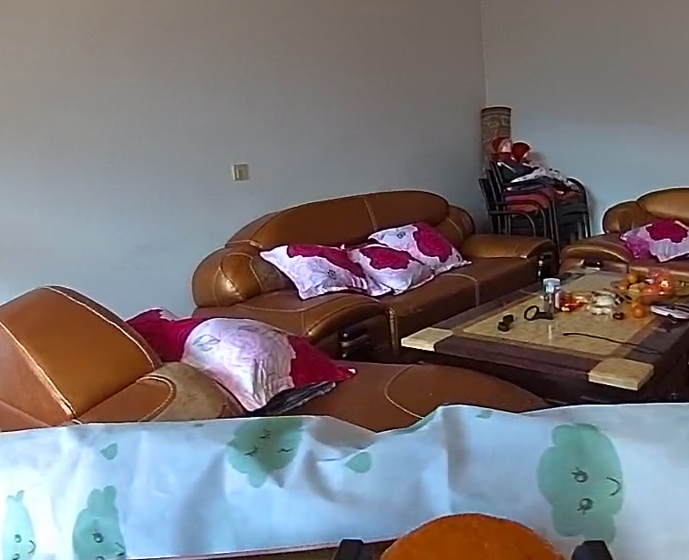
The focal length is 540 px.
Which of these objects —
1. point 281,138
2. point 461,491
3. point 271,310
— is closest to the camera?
point 461,491

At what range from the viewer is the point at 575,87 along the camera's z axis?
403.3 centimetres

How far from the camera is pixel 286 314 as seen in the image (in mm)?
2166

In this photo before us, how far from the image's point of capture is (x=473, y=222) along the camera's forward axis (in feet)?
14.03

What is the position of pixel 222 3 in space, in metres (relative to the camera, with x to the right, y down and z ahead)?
(-0.767, -1.613, 2.793)

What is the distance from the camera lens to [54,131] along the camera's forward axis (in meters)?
2.23

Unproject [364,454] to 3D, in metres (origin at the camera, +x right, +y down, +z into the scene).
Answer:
(0.009, 0.090, 0.273)

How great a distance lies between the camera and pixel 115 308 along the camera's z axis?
2.49 metres

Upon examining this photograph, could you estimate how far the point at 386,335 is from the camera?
7.759ft

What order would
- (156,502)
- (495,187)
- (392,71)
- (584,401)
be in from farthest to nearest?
1. (495,187)
2. (392,71)
3. (584,401)
4. (156,502)

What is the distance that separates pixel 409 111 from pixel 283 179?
127.8 cm

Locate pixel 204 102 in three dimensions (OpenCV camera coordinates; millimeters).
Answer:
(-786, -985, 2789)

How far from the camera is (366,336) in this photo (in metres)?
2.28

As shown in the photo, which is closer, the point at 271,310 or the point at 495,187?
the point at 271,310

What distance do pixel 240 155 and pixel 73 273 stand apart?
1112 mm

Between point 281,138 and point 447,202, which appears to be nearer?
point 281,138

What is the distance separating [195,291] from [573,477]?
2.65 metres

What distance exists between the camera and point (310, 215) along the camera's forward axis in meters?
3.04

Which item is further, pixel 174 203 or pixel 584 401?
pixel 174 203

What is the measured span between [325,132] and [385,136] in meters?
0.56

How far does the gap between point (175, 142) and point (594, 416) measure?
2.76m

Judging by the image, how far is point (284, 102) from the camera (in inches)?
124.49

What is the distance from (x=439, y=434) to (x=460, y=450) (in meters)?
0.01
